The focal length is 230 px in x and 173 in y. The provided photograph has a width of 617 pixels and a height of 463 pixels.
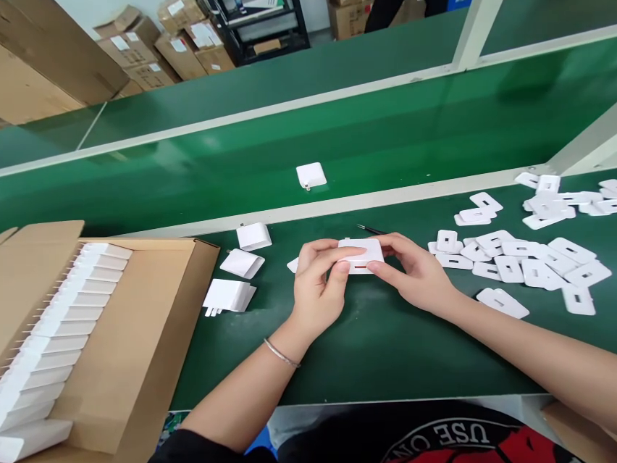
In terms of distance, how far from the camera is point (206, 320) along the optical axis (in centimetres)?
37.4

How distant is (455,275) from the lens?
31.3cm

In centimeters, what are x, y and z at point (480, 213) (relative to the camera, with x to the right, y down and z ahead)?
(27.0, -3.8, 34.7)

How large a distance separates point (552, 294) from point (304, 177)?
444 mm

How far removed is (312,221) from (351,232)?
82mm

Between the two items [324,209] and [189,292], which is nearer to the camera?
[189,292]

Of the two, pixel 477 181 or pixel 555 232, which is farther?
pixel 477 181

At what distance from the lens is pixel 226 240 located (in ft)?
1.47

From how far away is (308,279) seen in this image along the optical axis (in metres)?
0.25

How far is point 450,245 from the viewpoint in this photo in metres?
0.33

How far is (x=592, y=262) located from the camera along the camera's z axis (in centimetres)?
27.9

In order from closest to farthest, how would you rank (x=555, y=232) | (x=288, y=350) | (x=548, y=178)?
1. (x=288, y=350)
2. (x=555, y=232)
3. (x=548, y=178)

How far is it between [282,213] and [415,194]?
24.8 centimetres

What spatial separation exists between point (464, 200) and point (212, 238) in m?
0.46

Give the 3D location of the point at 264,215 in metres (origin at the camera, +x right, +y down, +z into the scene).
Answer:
(-0.086, -0.042, 0.459)

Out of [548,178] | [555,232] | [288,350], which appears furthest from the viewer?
[548,178]

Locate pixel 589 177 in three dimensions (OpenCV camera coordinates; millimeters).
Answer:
(437, -111, 336)

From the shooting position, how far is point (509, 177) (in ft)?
1.21

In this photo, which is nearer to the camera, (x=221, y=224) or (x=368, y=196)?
(x=368, y=196)

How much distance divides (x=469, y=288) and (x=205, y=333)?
400 mm

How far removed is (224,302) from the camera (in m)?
0.33

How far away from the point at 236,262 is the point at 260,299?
0.09 meters

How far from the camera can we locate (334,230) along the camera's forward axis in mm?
404
